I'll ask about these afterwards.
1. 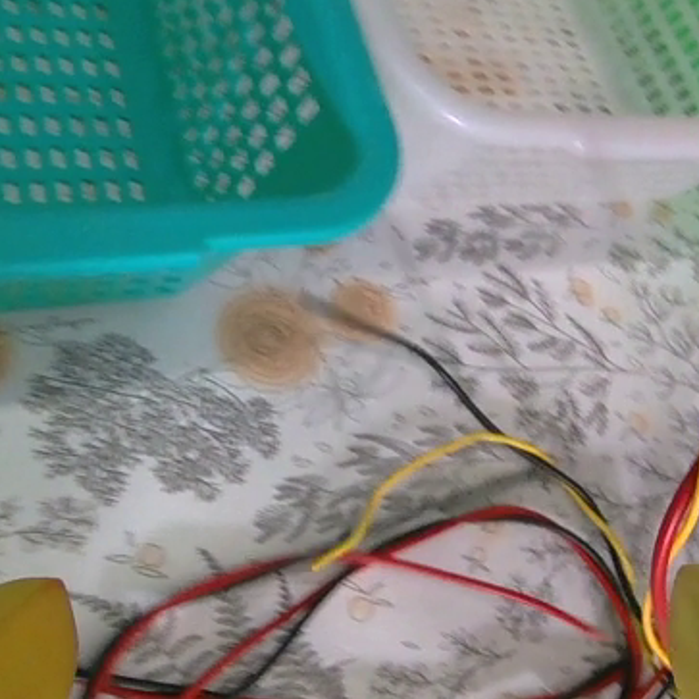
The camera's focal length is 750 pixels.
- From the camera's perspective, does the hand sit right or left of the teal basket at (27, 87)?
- right
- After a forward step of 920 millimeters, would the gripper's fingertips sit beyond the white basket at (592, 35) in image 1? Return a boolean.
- true
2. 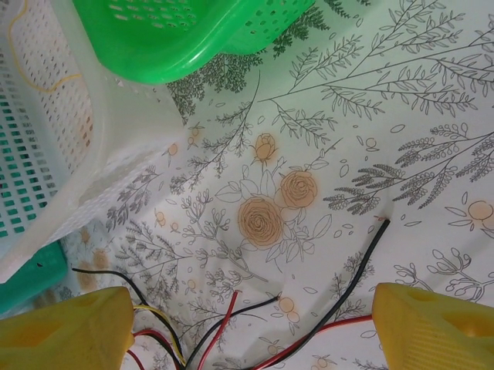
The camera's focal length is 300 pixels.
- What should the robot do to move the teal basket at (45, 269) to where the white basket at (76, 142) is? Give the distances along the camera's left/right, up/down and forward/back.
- 47 millimeters to the right; 148 millimeters up; 17 millimeters back
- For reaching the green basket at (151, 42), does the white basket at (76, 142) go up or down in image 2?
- up
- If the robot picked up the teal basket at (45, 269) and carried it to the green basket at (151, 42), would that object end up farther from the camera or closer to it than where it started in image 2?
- closer
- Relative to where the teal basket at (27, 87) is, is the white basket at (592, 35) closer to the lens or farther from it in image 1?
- farther
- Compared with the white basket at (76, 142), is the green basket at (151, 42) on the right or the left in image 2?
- right
